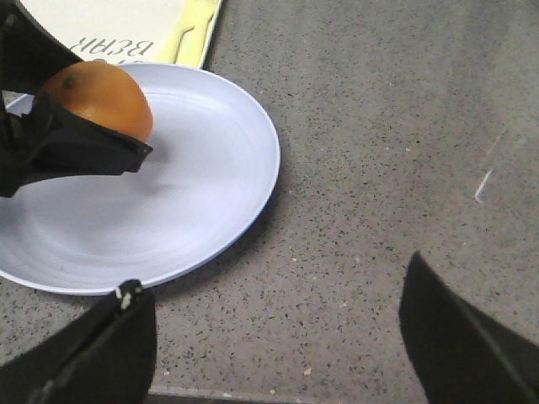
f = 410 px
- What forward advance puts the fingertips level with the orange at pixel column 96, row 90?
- ~16.1cm
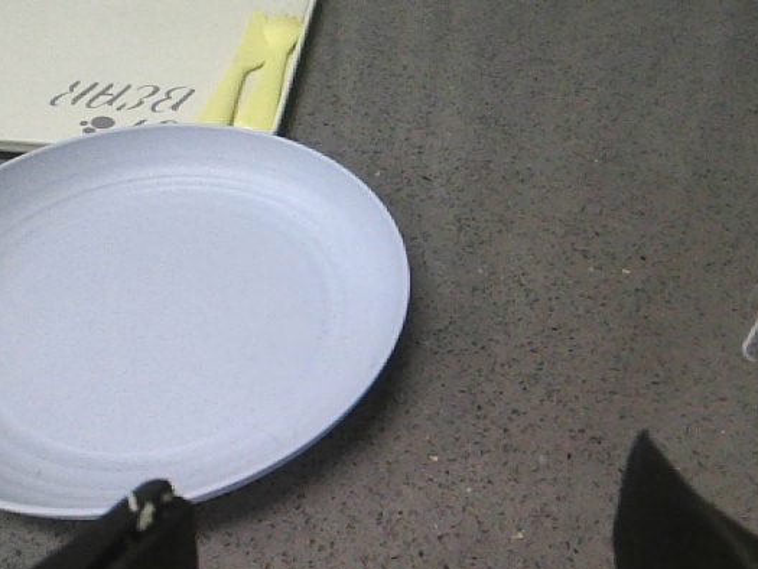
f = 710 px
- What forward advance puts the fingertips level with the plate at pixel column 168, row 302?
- ~21.9cm
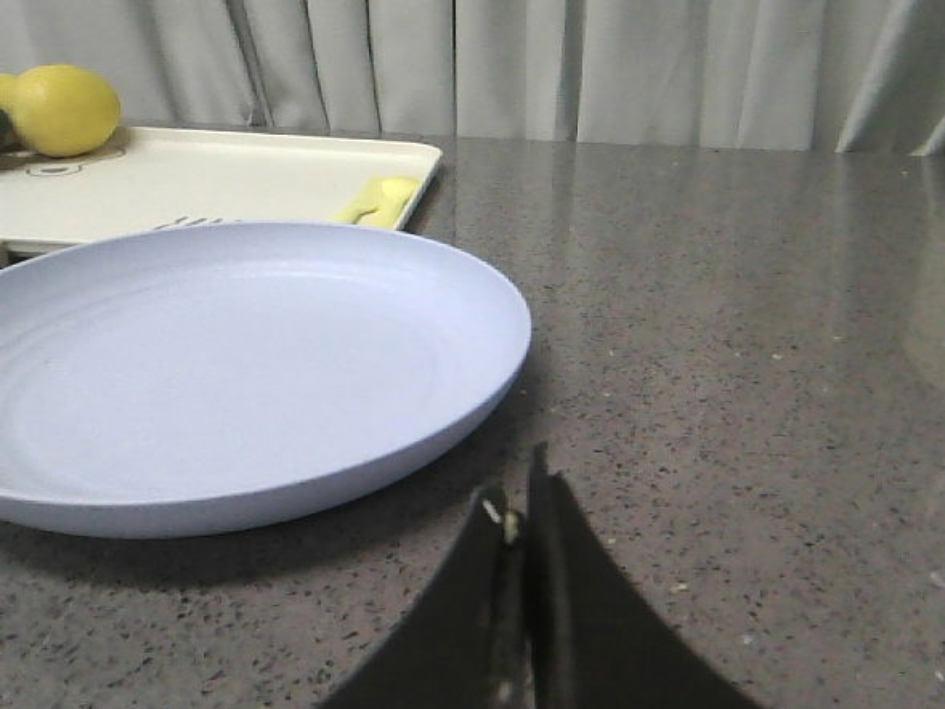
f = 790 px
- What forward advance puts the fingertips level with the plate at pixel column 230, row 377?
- ~19.0cm
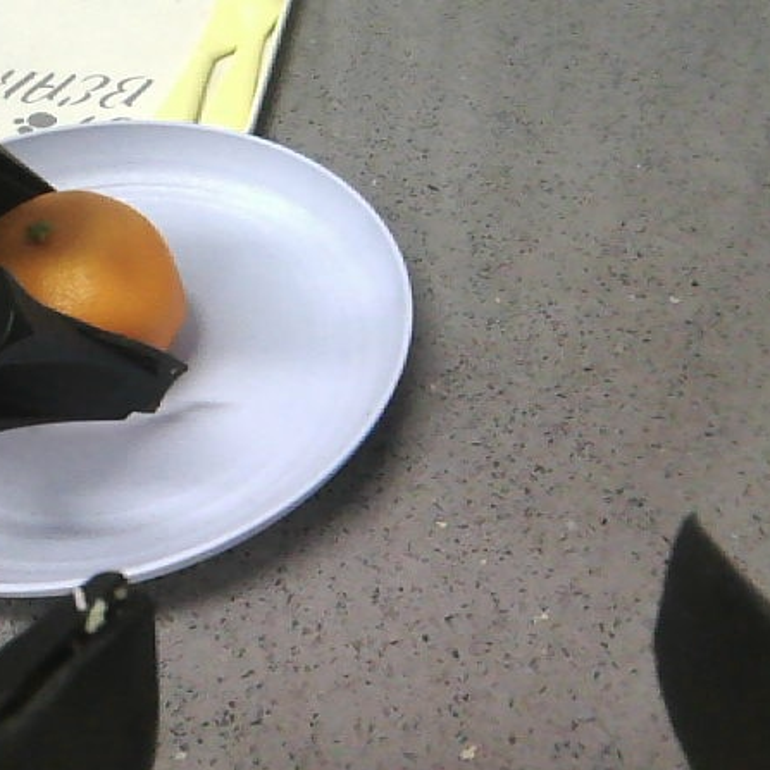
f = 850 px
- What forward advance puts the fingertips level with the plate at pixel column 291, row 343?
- ~21.4cm
